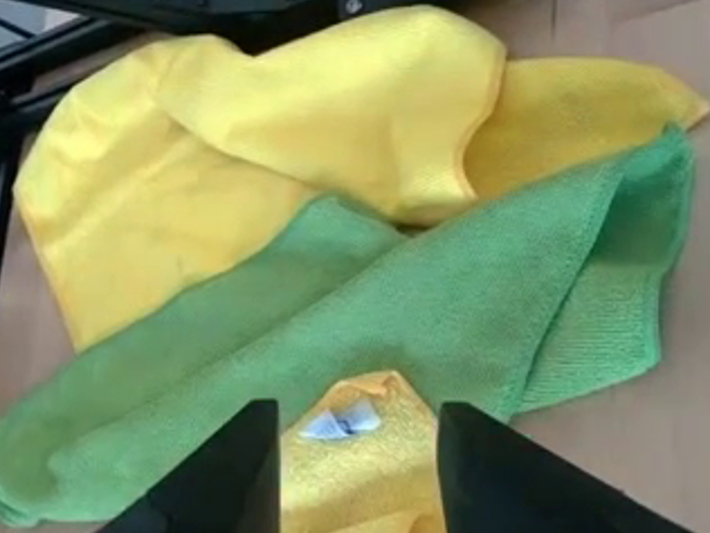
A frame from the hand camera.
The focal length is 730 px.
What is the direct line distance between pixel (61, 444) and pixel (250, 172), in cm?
19.0 centimeters
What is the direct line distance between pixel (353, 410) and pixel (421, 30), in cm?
19.7 centimeters
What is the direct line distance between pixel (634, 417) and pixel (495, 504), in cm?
24.3 centimeters
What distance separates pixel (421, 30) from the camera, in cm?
38.6 centimeters
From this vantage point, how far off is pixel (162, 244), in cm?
44.4 centimeters
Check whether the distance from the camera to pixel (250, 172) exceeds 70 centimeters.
no
